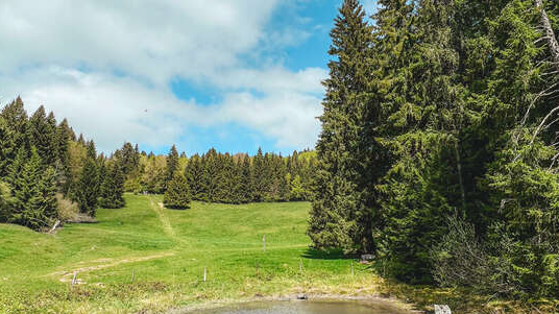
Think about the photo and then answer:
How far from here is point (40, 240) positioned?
42565mm

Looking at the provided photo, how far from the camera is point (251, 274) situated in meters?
27.2

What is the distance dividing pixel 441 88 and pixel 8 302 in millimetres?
24205

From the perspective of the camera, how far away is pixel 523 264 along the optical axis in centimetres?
1185

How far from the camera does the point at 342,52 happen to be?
104ft

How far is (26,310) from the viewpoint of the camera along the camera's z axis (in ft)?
55.6

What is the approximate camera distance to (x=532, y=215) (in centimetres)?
1046

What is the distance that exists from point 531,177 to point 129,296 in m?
21.4

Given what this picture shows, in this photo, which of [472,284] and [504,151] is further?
[472,284]

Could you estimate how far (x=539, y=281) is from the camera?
11.6 m

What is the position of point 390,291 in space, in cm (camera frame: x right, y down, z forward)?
(672, 808, 2079)

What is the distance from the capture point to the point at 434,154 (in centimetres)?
1834

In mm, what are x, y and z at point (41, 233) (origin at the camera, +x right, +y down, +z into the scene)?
(-30482, 9730, 46581)

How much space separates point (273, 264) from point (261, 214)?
49.0 meters

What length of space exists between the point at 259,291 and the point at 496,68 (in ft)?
63.2

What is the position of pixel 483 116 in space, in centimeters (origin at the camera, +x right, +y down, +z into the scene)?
(776, -155, 1274)

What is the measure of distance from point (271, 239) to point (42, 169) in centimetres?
3819

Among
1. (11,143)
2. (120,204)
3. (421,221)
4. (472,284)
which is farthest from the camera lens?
(120,204)

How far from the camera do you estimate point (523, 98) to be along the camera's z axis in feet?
37.7

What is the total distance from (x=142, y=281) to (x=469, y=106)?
23.9 meters

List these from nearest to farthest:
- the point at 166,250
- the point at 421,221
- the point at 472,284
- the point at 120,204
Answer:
the point at 472,284 < the point at 421,221 < the point at 166,250 < the point at 120,204

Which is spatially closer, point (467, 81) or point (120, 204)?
point (467, 81)

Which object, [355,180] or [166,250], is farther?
[166,250]
